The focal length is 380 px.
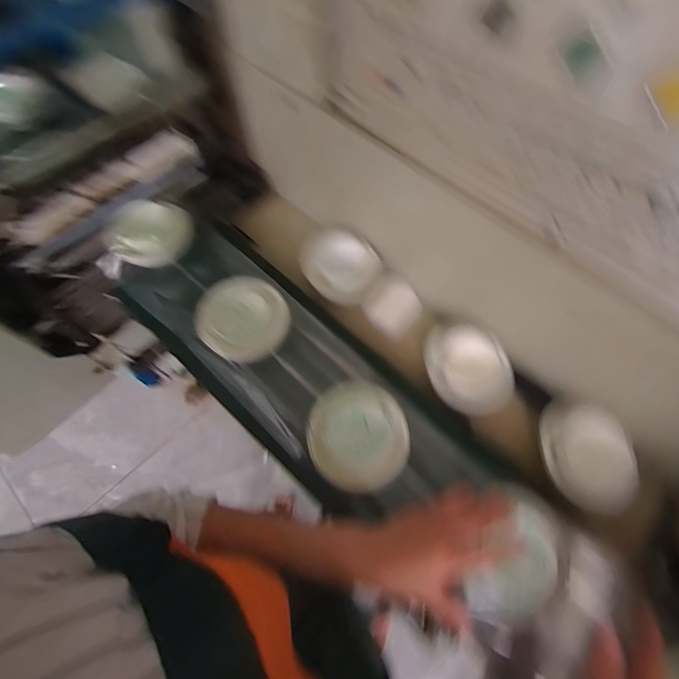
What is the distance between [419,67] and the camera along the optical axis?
388mm

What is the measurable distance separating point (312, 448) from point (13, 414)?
22.97 inches

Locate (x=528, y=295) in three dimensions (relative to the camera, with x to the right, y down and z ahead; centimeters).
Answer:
(27.7, -6.4, 56.4)

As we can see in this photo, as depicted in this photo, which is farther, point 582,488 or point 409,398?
point 409,398

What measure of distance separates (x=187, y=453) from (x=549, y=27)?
4.499 ft

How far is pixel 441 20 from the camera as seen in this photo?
34.9 centimetres

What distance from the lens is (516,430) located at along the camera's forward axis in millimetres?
564

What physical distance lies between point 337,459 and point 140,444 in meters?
1.15

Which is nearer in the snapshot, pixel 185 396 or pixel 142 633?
pixel 142 633

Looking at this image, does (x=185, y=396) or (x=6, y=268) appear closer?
(x=6, y=268)

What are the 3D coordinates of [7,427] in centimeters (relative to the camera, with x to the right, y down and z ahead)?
(-58.1, 15.5, 67.4)

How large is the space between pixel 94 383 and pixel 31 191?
350 millimetres

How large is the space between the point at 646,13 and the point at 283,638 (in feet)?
1.62

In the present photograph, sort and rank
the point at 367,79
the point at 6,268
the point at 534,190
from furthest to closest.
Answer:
the point at 6,268 > the point at 367,79 > the point at 534,190

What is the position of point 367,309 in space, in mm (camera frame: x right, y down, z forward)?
(44, -47, 596)

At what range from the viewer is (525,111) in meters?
0.35

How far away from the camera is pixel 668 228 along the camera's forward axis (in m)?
0.33

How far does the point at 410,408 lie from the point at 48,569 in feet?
1.60

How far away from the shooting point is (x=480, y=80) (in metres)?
0.36

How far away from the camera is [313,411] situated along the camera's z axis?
1.475ft

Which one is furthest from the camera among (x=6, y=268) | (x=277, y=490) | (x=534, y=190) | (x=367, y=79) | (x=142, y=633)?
(x=277, y=490)

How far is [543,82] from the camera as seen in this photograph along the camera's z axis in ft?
1.07

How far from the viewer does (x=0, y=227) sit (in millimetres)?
511
